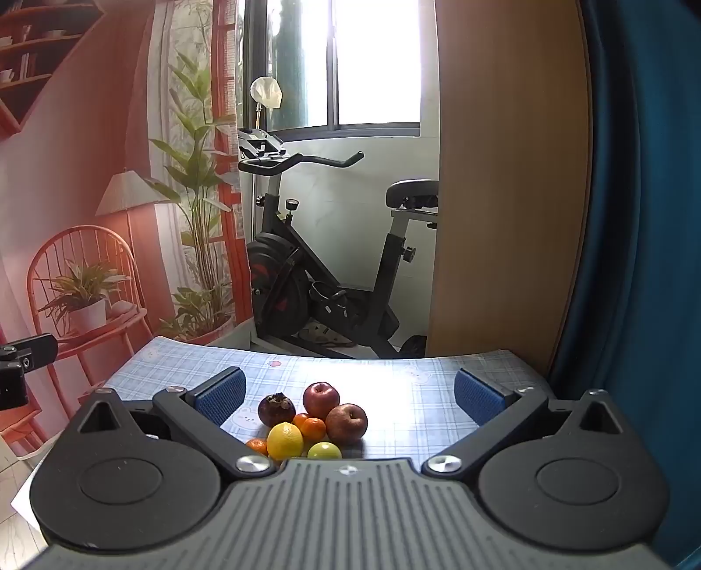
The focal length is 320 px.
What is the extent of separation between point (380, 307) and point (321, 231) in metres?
0.569

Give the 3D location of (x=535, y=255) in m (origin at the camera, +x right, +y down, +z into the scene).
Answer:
(0.382, -0.073, 0.592)

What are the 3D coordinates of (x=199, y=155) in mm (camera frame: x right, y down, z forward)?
(-549, -504, 1056)

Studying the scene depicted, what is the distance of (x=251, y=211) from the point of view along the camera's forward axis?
62.54 inches

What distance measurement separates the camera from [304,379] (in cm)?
63.2

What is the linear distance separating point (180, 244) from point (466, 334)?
99.9cm

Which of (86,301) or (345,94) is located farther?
(345,94)

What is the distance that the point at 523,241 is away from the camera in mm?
597

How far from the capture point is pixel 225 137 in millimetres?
1120

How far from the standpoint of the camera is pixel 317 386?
52.7 cm

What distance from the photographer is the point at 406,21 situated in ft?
3.737

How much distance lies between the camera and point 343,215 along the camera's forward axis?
1.520 m

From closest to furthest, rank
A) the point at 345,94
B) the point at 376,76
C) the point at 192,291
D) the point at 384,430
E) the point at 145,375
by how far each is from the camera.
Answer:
1. the point at 384,430
2. the point at 145,375
3. the point at 192,291
4. the point at 376,76
5. the point at 345,94

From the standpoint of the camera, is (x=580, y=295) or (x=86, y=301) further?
(x=86, y=301)

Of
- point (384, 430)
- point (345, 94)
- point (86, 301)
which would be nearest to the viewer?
point (384, 430)

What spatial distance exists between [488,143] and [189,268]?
1.074m

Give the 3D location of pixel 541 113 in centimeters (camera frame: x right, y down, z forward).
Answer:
(37.2, -34.3, 48.3)

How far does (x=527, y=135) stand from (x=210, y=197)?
1.080m

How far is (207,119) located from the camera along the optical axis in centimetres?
103.4

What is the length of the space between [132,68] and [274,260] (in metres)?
0.993

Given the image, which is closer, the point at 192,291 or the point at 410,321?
the point at 192,291

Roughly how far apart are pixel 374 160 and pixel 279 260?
593 mm

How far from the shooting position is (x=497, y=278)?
0.654 metres
